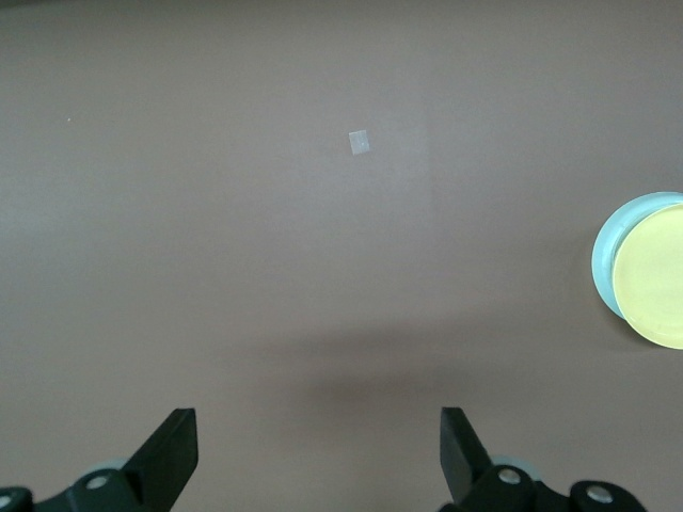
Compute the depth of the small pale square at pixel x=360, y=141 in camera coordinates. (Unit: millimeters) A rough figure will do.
Approx. 552 mm
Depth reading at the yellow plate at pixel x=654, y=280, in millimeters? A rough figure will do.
Approx. 512 mm
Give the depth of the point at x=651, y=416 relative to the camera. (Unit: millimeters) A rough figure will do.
Approx. 557 mm
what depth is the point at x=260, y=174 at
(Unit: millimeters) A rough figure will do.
Approx. 566 mm
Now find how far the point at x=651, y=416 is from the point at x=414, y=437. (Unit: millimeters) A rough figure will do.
Approx. 321 mm
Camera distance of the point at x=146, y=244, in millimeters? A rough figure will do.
Approx. 587 mm
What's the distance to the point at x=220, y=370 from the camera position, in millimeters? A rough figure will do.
Approx. 595 mm
